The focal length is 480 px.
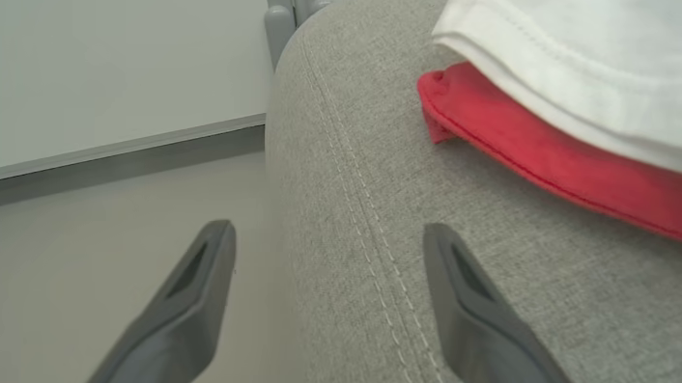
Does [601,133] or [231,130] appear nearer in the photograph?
[601,133]

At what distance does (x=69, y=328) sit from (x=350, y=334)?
20.86 inches

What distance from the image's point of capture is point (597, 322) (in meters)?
0.116

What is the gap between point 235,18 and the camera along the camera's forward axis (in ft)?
2.167

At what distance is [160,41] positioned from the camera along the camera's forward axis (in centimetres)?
65.2

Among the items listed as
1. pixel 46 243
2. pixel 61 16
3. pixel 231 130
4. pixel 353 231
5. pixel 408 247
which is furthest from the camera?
pixel 231 130

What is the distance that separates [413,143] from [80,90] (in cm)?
63.8

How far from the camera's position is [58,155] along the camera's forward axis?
71.4cm

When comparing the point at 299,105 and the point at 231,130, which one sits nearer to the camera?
the point at 299,105

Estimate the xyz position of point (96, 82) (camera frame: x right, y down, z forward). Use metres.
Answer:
(-0.354, -0.158, 0.662)

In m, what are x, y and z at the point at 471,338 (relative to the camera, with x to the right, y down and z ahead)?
(0.022, 0.025, 0.083)

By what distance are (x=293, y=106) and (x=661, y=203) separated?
8.13 inches

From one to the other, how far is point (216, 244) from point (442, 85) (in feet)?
0.342

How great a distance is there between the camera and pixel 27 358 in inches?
20.64

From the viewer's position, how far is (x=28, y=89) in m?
0.642

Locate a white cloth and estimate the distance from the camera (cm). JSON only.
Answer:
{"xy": [678, 43], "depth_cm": 12.1}

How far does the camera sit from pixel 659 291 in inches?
4.55

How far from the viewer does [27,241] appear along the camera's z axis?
2.220ft
